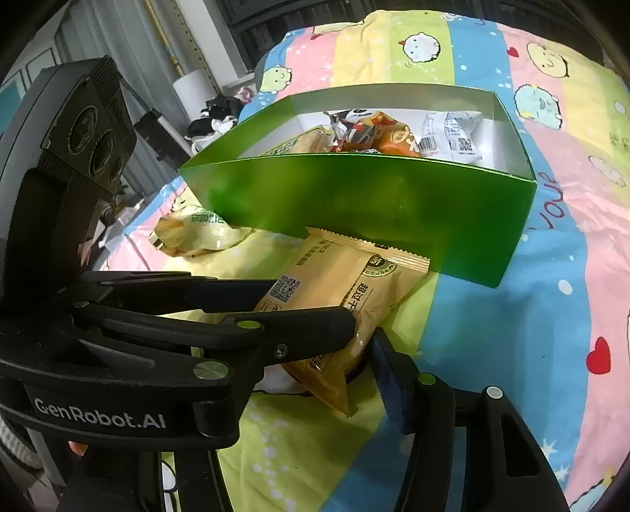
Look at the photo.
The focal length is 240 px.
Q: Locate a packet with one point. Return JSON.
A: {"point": [347, 284]}
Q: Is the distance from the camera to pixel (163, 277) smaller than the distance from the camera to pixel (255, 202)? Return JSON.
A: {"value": true}
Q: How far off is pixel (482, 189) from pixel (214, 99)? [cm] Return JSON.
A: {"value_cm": 69.3}
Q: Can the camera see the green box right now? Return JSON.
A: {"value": true}
